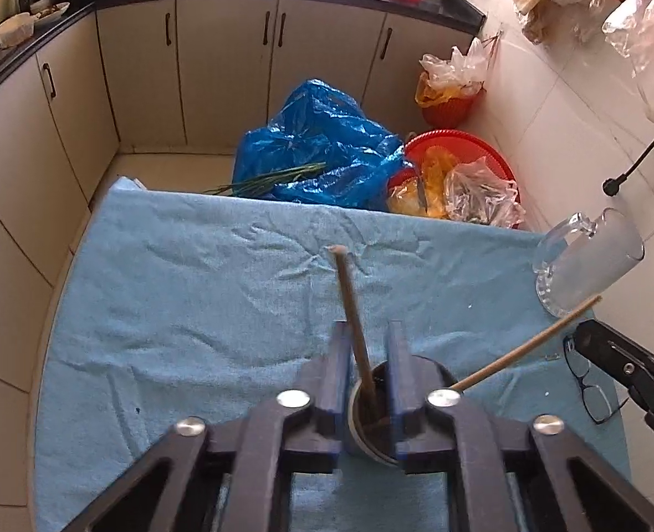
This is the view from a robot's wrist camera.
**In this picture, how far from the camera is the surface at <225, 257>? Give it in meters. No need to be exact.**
0.37

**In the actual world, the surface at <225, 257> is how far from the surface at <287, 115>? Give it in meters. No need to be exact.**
0.48

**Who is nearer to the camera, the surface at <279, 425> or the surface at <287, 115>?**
surface at <279, 425>

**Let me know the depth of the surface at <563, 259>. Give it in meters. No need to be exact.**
0.36

